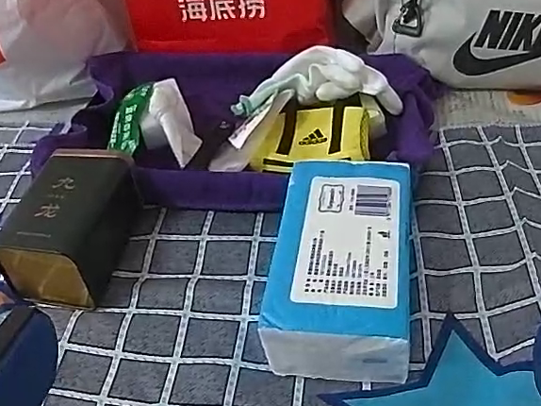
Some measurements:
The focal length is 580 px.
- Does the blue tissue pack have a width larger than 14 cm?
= no
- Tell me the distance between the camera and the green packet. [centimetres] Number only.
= 56.4
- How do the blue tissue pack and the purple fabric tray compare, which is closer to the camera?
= blue tissue pack
